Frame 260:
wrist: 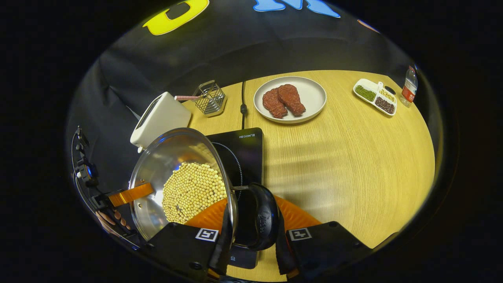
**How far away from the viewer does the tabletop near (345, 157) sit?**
Estimated at 20.8cm.

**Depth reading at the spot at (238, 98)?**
It's about 41.2cm away.

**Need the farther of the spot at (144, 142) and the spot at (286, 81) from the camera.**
The spot at (286, 81), it's more distant.

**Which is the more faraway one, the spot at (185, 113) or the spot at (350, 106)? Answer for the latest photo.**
Farther: the spot at (185, 113)

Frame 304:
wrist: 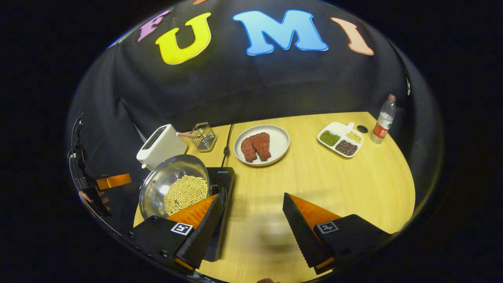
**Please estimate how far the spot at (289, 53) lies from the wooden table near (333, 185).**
Approximately 55.7cm.

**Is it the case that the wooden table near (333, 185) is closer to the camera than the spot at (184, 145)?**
yes

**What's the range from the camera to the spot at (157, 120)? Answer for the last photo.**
61.7cm from the camera.

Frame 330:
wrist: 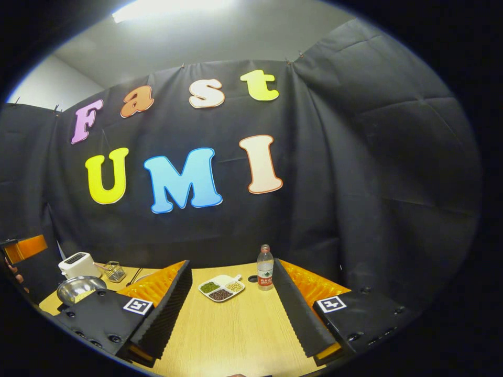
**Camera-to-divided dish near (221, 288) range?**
About 54.0cm from the camera.

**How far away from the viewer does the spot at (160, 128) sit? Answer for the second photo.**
Around 49.3cm.

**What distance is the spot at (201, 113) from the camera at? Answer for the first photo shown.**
43.8cm, roughly.

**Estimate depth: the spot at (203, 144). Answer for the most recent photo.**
76.1cm or so.

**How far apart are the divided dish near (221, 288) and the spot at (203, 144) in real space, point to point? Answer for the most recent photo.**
approx 72.6cm

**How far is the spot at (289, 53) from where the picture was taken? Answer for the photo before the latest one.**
That's 36.9cm.

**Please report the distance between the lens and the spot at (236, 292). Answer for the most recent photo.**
That's 50.7cm.

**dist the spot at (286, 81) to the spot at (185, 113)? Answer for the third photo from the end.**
Looks like 38.1cm.

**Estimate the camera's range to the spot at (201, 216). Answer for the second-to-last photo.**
Roughly 9.2cm from the viewpoint.

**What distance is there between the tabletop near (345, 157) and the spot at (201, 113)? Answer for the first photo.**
Straight line: 47.8cm.

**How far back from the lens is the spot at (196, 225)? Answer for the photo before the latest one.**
It's roughly 7.4cm from the lens.

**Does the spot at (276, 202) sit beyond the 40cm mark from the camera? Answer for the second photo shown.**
no

